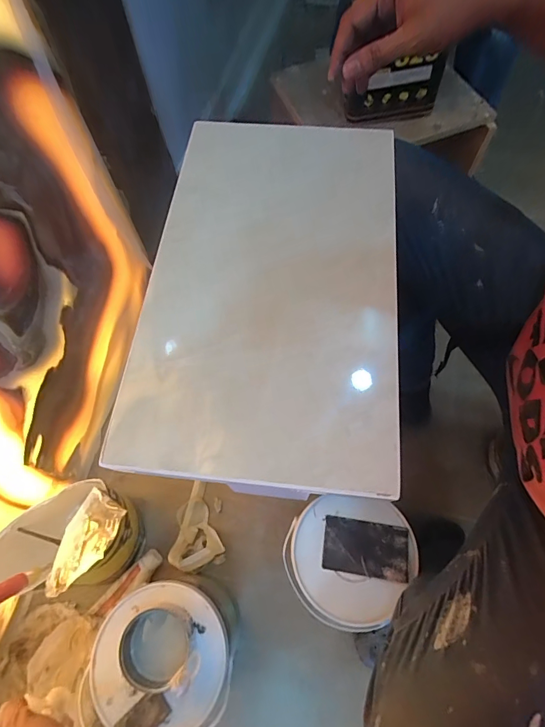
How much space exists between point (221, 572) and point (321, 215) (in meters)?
0.66

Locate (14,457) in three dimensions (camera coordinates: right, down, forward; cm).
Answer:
(-39.9, 14.6, 61.2)

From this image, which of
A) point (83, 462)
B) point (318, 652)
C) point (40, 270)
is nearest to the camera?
point (40, 270)

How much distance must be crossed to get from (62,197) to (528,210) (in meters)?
1.36

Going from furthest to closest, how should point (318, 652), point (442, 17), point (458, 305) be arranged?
point (318, 652) → point (458, 305) → point (442, 17)

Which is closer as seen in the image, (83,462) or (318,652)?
(318,652)

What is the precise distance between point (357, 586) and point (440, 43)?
2.011 ft

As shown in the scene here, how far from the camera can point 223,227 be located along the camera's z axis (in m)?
0.35

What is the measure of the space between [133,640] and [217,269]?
0.48 metres

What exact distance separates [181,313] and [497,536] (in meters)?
0.39

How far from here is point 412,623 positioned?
0.35 meters

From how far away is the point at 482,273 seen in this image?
49.2 cm

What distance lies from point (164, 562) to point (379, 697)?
0.52 meters

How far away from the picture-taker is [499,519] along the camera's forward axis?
42.2 cm

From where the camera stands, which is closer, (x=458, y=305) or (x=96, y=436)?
(x=458, y=305)

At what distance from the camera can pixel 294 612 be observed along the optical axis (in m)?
0.72

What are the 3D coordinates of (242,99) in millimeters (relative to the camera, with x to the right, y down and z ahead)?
(-113, -987, 1476)

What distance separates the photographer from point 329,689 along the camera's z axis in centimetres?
66.3

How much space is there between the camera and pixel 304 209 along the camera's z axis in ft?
1.16

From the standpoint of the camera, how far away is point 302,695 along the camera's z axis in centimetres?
65.8

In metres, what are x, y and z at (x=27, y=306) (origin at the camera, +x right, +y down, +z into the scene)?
(-0.355, -0.083, 0.570)

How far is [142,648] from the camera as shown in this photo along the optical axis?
0.50 meters
